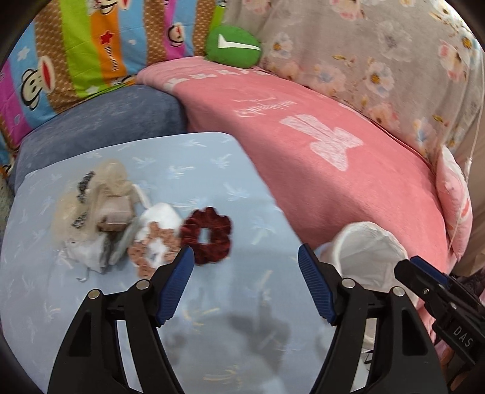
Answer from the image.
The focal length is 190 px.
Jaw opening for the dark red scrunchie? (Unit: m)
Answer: 0.066 m
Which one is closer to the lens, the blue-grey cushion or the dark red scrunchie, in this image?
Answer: the dark red scrunchie
